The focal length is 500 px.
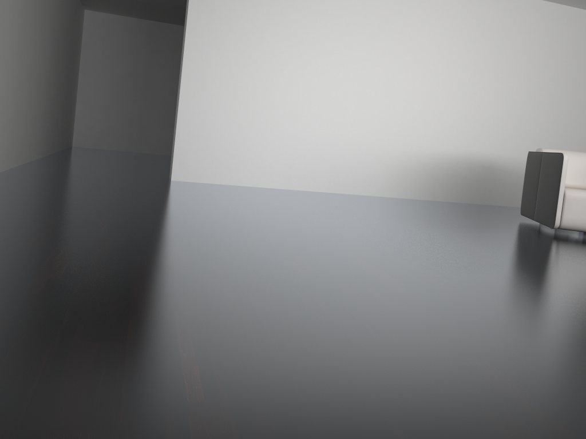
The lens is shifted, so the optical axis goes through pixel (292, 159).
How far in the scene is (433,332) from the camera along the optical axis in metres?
1.55

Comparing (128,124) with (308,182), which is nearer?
(308,182)

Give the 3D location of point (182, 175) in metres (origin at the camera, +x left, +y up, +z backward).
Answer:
(1.09, -0.16, -4.97)

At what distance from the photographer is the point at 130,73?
8.54 meters

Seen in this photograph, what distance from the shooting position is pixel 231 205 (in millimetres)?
3730

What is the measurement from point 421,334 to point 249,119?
150 inches

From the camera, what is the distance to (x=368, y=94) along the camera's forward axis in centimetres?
547

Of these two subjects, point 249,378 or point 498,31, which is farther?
point 498,31

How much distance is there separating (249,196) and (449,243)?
185 centimetres

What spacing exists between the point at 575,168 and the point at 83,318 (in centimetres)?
442

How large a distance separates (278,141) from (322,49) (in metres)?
1.07

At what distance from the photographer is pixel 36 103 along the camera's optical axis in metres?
5.30

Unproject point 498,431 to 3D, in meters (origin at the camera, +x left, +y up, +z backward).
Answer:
(-0.42, -0.56, -1.03)

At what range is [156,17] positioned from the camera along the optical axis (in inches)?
325

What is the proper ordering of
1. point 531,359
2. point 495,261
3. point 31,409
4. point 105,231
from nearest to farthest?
point 31,409
point 531,359
point 105,231
point 495,261

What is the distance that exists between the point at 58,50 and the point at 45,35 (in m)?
0.85

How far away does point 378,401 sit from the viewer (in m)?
1.10

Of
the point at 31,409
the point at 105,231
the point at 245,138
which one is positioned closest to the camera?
the point at 31,409

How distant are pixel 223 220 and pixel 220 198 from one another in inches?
38.9

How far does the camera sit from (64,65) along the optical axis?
681 centimetres

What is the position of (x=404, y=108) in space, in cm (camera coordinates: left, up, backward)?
(-124, 56, -560)

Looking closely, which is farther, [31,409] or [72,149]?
[72,149]

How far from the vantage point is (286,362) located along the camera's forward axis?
124 centimetres
